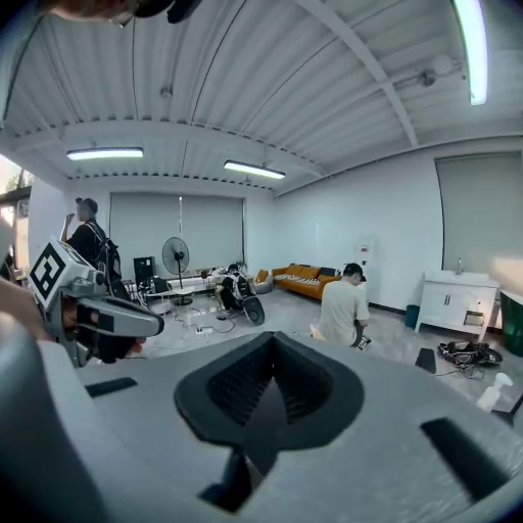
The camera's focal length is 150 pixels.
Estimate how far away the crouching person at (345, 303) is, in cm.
138.8
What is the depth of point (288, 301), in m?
3.275
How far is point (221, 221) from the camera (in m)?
4.309
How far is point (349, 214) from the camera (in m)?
2.917
